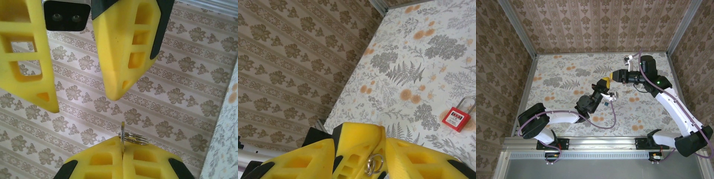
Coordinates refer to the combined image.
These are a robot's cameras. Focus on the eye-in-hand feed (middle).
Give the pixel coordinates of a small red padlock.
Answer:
[457, 118]

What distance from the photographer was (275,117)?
708 mm

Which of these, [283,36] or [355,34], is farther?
[355,34]

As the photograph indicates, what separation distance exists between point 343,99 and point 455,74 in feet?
1.61

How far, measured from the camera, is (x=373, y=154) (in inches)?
4.67

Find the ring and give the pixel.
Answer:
(373, 164)

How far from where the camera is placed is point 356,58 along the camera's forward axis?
84.1 centimetres

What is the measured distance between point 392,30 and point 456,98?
0.43m

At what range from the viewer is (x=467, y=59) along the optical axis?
0.38 metres

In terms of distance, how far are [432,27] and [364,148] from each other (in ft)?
1.77

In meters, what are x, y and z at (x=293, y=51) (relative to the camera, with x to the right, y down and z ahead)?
(-0.297, -0.173, 0.665)

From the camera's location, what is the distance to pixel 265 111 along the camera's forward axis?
2.218ft

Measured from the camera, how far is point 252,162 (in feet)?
0.63

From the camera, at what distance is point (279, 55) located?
0.64 meters

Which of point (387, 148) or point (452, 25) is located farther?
point (452, 25)

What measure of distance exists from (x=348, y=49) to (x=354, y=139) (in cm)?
73.2

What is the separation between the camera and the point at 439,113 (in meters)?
0.38

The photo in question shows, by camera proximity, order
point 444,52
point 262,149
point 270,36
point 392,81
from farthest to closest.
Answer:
point 270,36
point 392,81
point 444,52
point 262,149

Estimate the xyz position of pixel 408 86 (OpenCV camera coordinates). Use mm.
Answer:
(169, -11, 481)
